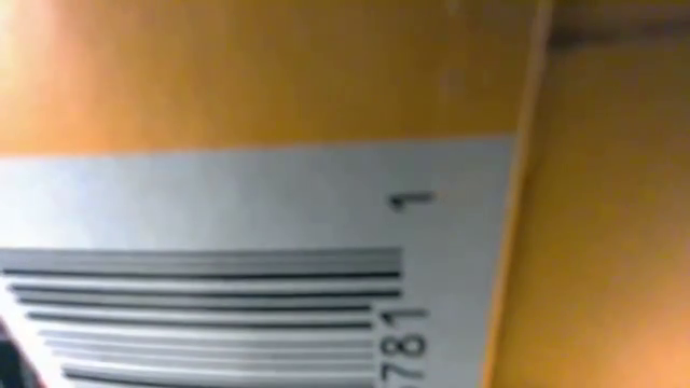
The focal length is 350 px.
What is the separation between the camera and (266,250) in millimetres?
45
